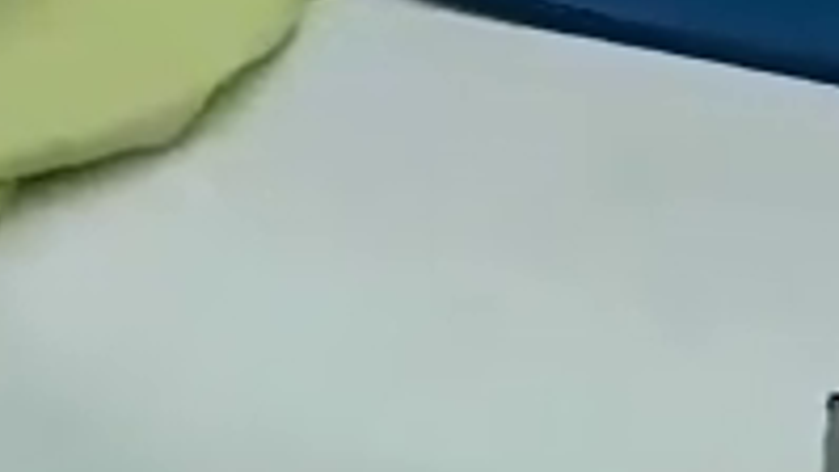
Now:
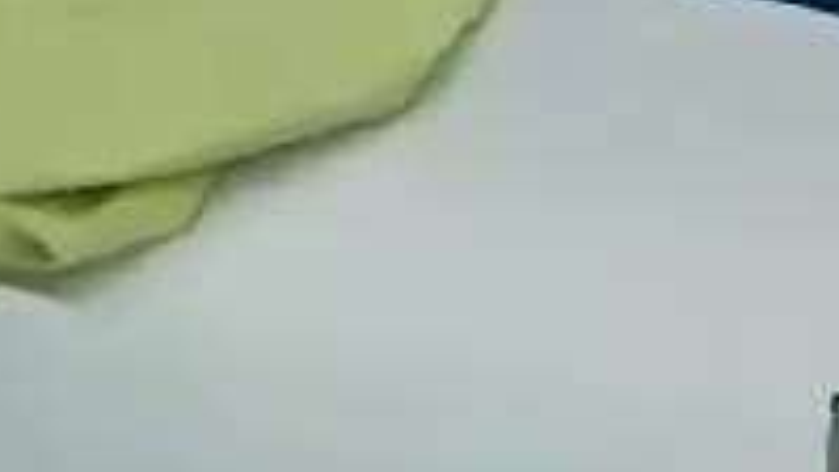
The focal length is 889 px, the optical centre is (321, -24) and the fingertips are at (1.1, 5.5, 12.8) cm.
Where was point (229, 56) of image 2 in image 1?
[47, 87]
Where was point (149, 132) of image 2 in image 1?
out of view
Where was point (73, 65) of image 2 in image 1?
out of view
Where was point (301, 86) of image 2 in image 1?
[99, 114]
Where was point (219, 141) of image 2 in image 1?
[16, 158]
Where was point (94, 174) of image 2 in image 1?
out of view
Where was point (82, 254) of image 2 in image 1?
out of view
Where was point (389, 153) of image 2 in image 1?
[180, 181]
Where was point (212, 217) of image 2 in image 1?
[9, 229]
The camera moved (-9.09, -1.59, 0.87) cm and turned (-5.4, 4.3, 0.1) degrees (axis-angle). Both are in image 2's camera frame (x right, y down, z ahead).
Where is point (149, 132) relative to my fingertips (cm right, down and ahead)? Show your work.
Same point in image 1: out of view, so can't triangulate
Depth by eye ≈ 27.0 cm
Right of the camera ≈ -5.4 cm
Down from the camera ≈ 4.9 cm
Offset = (right, down, depth) - fingertips = (-5.4, 4.9, 27.0) - (1.1, 5.5, 12.8) = (-6.5, -0.6, 14.2) cm
Would the fingertips close on that exact spot? no
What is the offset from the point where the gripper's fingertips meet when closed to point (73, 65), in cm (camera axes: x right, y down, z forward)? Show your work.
Same point in image 1: out of view, so can't triangulate
Depth by eye ≈ 30.9 cm
Right of the camera ≈ -8.9 cm
Down from the camera ≈ 3.2 cm
Offset = (right, down, depth) - fingertips = (-8.9, 3.2, 30.9) - (1.1, 5.5, 12.8) = (-10.0, -2.3, 18.1) cm
Would the fingertips close on that exact spot? no
